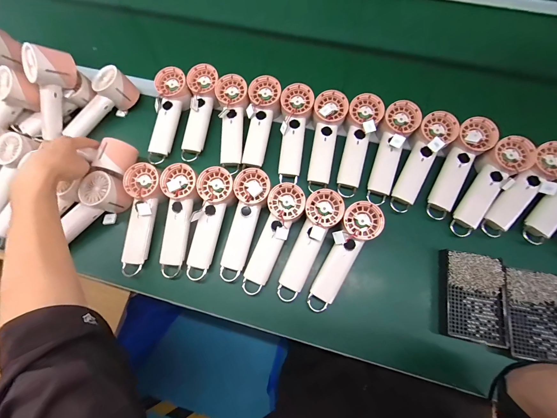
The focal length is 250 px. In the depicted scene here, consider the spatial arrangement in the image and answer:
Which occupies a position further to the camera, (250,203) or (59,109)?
(59,109)

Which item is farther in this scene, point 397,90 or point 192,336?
point 192,336

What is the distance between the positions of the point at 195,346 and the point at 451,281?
0.997m

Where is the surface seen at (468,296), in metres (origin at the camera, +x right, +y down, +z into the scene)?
(0.308, 0.143, 0.413)

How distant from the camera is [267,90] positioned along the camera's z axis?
0.501 meters

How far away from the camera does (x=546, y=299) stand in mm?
404

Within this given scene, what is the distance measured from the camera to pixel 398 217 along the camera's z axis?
47.2 cm

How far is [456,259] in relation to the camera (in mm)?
419

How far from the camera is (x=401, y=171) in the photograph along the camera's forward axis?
0.471 metres

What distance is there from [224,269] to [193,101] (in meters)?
0.328

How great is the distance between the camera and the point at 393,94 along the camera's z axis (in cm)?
87.4

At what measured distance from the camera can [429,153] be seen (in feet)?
1.484

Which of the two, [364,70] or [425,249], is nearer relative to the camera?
[425,249]

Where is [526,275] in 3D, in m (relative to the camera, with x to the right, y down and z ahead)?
(0.403, 0.108, 0.413)

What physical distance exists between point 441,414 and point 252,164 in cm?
54.1

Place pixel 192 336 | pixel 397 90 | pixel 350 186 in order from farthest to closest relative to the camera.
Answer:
pixel 192 336
pixel 397 90
pixel 350 186

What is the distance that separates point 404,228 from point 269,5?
2.668ft

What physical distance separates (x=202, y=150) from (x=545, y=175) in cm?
62.7

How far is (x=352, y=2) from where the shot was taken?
705mm

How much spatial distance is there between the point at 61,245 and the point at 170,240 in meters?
0.147

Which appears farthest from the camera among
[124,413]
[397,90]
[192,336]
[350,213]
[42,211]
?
[192,336]

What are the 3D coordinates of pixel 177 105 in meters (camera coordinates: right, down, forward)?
(-0.205, -0.209, 0.515)

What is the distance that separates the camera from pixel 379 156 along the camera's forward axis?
0.481 metres
